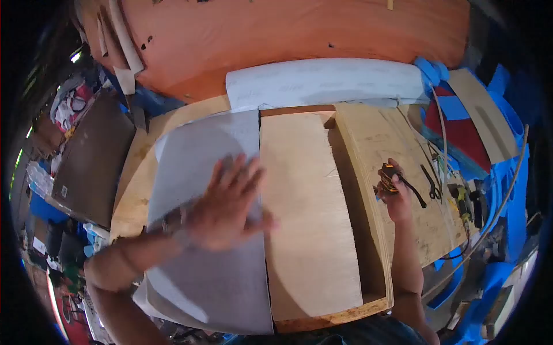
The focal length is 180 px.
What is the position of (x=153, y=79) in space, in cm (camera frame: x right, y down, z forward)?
(-85.4, -62.9, 85.2)

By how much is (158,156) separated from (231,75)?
690 mm

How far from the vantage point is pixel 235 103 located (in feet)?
2.927

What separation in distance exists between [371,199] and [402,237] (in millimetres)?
184

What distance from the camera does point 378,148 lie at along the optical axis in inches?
29.95

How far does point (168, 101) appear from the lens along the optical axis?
3.362 ft

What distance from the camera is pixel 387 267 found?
0.642 ft

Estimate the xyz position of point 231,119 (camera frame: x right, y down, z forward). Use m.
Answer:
(-0.097, -0.106, 0.338)

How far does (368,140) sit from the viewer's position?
0.809 metres

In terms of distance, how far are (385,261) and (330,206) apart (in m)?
0.124

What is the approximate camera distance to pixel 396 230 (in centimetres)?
32.9

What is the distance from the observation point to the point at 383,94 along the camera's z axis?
0.865 m

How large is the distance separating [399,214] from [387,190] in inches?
2.46

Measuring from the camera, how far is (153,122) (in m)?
1.071

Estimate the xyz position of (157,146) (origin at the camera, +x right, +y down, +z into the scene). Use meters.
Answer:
(-0.292, -0.060, 0.347)

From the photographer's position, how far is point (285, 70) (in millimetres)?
803

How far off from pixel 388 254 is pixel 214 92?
120.4cm
